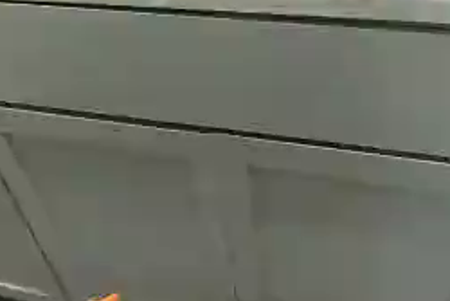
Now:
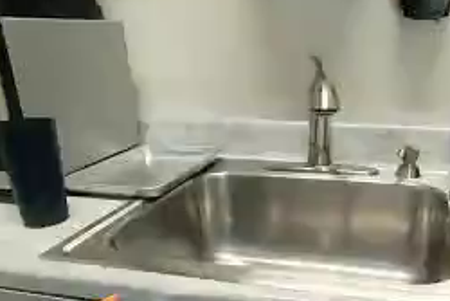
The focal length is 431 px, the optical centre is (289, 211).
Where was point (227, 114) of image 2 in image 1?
out of view
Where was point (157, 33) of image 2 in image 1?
out of view
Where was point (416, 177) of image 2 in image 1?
out of view
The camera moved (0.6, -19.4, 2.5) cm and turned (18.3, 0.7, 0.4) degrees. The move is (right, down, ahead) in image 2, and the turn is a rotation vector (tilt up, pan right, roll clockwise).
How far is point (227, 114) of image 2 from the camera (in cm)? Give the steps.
Match in image 1: out of view, so can't triangulate
Depth ≈ 108.6 cm
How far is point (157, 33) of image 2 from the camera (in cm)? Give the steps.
Match in image 1: out of view, so can't triangulate
Depth ≈ 106.2 cm
